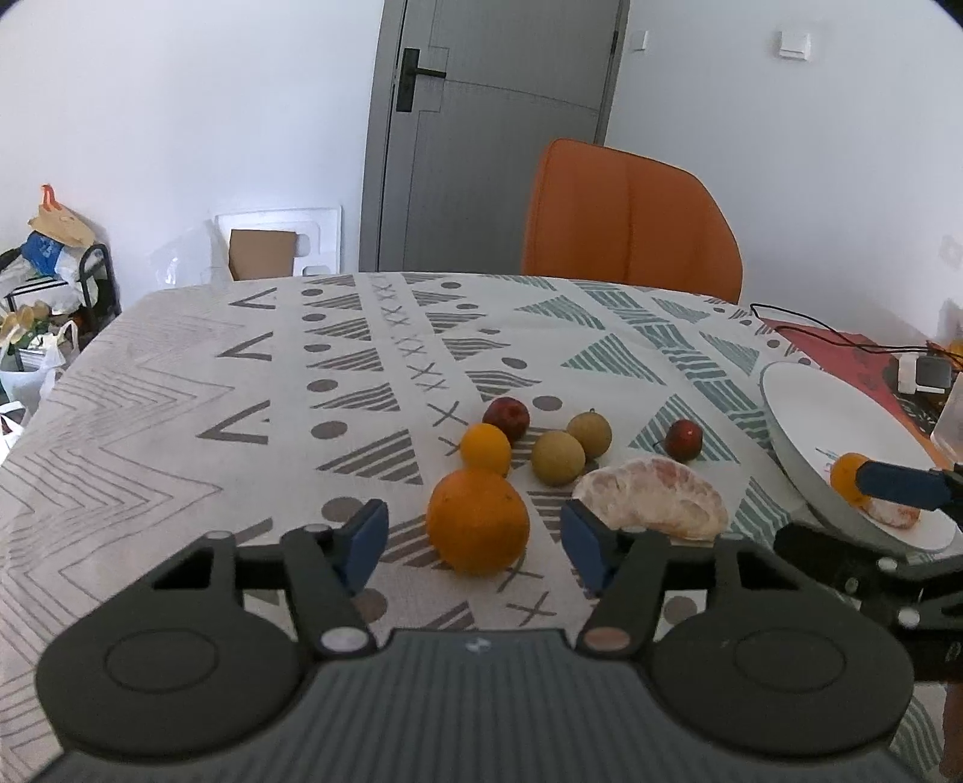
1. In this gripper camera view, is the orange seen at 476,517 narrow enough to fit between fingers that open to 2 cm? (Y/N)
N.
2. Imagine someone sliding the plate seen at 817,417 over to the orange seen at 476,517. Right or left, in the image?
left
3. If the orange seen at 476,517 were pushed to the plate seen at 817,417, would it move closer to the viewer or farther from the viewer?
farther
